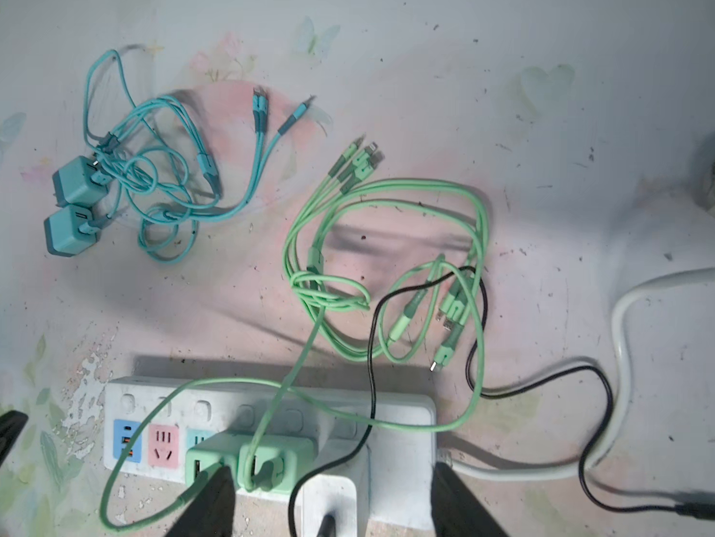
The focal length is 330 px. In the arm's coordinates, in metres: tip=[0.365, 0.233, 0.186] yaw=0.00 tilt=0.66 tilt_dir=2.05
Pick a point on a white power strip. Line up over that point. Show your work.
White power strip: at (209, 409)
Going straight down, the gripper lands at: (396, 391)
Error right in the image ≈ -0.152 m
Error up in the image ≈ -0.019 m
Image right, in the arm's axes = (cos(yaw), sin(yaw)) = (cos(0.00), sin(0.00)) = (1.000, 0.000)
Image up, in the arm's axes = (-sin(yaw), cos(yaw)) = (0.000, 1.000)
Move = error right × image right + error up × image up = -0.152 × (1.000, 0.000) + (-0.019) × (0.000, 1.000) = (-0.152, -0.019) m
New position = tip + move = (0.365, 0.233) + (-0.152, -0.019) = (0.213, 0.214) m
Length of the move = √((-0.152)² + (-0.019)²) = 0.153 m
Lined up already (within 0.02 m)? 0.153 ≥ 0.02, so no
